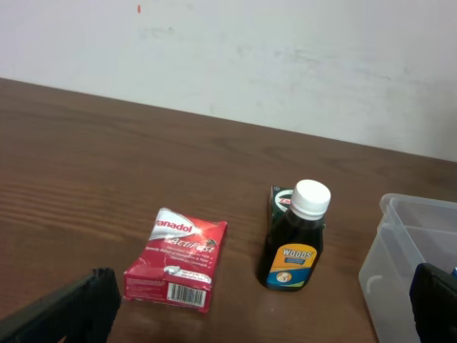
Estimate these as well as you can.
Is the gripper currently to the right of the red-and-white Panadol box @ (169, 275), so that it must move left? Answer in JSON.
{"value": true}
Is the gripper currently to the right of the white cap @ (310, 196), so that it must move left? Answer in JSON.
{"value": false}
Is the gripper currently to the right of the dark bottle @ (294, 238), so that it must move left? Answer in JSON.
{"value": false}
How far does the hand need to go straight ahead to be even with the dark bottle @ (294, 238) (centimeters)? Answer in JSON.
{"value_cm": 13.7}
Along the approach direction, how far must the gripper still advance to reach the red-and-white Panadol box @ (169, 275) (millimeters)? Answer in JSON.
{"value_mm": 113}
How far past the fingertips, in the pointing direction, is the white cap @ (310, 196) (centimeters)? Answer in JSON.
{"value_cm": 14.1}
